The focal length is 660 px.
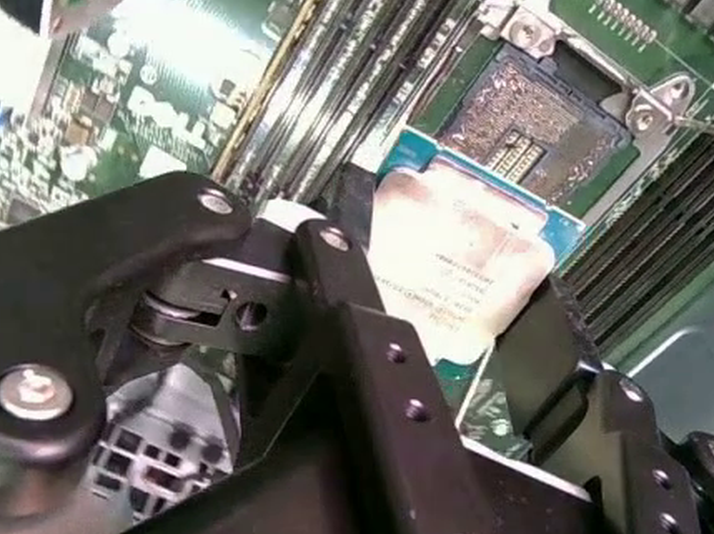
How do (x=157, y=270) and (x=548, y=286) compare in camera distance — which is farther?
(x=548, y=286)

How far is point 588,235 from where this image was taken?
8.88 inches

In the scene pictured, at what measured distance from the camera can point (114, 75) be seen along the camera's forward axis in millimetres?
214

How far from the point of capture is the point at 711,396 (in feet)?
0.691

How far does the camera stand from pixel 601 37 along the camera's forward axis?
0.633ft

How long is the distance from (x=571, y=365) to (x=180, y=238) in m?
0.078

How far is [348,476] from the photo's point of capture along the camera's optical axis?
7.6 cm

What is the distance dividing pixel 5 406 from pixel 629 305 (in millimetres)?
222

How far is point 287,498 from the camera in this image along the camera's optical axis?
0.070m

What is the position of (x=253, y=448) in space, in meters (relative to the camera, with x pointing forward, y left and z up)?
(0.101, 0.016, -0.028)

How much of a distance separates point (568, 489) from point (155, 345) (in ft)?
0.218

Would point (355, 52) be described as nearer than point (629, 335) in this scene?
Yes

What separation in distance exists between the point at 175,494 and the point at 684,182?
0.836ft

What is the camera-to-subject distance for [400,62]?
0.200 meters

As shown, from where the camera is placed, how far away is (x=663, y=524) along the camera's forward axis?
0.083m

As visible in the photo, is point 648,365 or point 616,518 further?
point 648,365

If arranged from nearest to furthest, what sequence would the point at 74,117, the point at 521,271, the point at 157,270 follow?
the point at 157,270 < the point at 521,271 < the point at 74,117

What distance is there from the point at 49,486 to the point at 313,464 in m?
0.027

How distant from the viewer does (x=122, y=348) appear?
4.02 inches

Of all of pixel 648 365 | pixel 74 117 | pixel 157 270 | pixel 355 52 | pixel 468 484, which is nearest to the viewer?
pixel 468 484

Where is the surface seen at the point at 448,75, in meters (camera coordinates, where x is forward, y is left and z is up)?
(0.202, -0.028, 0.058)

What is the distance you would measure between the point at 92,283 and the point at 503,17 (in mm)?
151

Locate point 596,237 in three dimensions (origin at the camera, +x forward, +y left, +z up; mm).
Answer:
(226, -84, 10)
